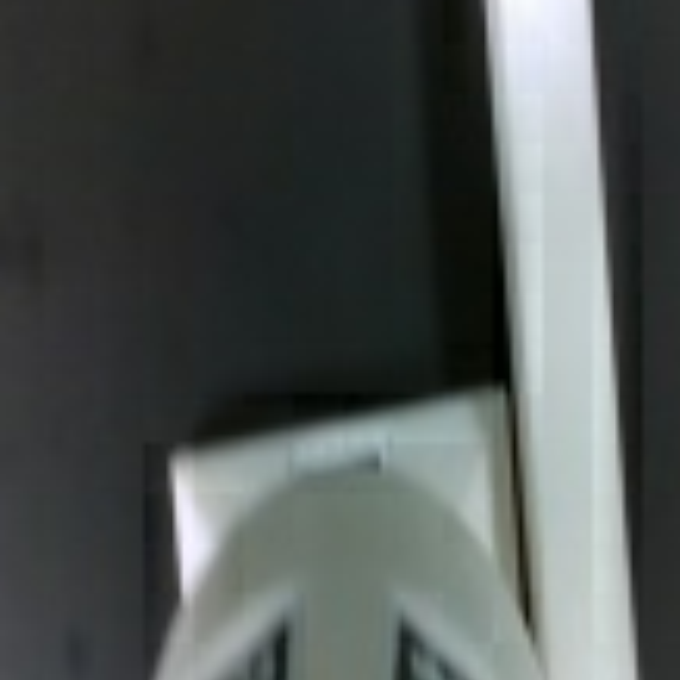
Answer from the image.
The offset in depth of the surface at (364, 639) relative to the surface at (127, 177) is -104 millimetres.
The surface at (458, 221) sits 250 millimetres from the camera.
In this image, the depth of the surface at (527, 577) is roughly 241 millimetres.
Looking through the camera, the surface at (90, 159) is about 255 millimetres away.
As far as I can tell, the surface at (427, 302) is 251 millimetres from the camera.
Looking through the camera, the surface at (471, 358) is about 251 millimetres away.
